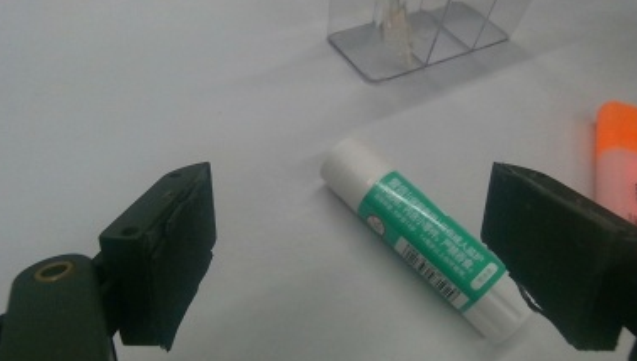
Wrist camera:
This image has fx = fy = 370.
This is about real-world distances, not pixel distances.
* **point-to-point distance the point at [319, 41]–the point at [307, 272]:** 0.169 metres
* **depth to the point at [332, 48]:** 0.250 metres
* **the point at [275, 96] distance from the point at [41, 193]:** 0.128 metres
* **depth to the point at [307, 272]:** 0.154 metres
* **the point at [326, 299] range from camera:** 0.147 metres
